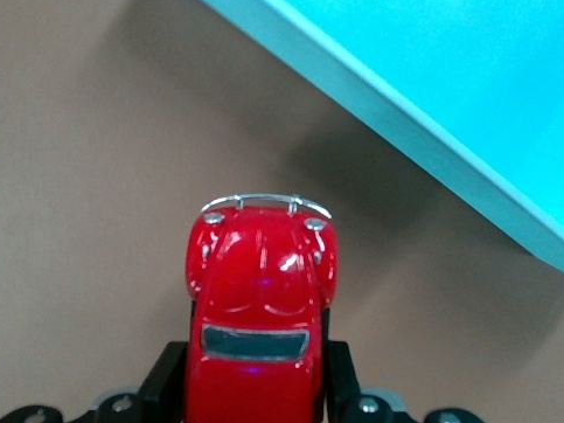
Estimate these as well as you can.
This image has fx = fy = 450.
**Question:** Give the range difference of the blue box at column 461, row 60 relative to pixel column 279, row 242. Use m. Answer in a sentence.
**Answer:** From the viewpoint, the blue box at column 461, row 60 is farther than pixel column 279, row 242 by approximately 0.129 meters.

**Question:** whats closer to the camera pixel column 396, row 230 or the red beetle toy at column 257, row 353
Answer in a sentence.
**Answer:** When pixel column 396, row 230 and the red beetle toy at column 257, row 353 are compared by distance to the camera, the closer is the red beetle toy at column 257, row 353.

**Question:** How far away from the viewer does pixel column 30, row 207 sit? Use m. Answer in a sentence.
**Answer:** The photo places pixel column 30, row 207 at a depth of 0.232 meters.

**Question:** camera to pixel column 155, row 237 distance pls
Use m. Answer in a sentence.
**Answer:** The camera sees pixel column 155, row 237 at a depth of 0.246 meters.

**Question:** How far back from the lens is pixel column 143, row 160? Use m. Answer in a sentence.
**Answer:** Relative to the camera, pixel column 143, row 160 sits at a depth of 0.238 meters.

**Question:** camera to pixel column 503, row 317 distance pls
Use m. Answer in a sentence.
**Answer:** From where the picture was taken, pixel column 503, row 317 is about 0.298 meters away.

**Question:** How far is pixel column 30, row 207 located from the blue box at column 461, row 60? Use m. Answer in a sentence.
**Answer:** The distance from pixel column 30, row 207 to the blue box at column 461, row 60 is 0.250 meters.

